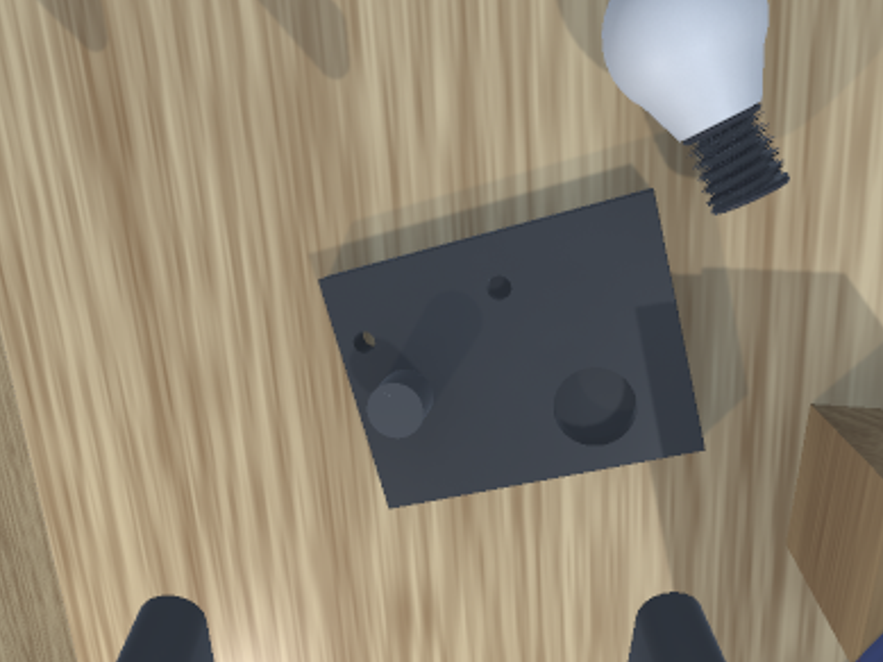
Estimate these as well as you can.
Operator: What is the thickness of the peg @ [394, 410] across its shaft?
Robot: 21 mm
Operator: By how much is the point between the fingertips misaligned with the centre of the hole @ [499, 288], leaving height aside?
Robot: 31 mm
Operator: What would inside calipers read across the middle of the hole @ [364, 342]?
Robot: 9 mm
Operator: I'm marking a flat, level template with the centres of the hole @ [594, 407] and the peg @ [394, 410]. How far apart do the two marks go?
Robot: 71 mm
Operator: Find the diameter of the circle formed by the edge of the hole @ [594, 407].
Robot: 31 mm
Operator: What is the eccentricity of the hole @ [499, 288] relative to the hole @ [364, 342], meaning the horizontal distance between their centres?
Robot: 56 mm
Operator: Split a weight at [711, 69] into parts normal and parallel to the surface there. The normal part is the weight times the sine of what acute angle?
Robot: 62°
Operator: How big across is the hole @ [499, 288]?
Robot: 9 mm
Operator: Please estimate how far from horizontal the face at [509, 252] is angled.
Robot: 0°
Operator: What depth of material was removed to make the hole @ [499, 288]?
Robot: 5 mm
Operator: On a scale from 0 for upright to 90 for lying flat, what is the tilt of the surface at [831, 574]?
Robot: 0°
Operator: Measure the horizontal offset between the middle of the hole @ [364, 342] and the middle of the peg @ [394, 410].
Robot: 26 mm
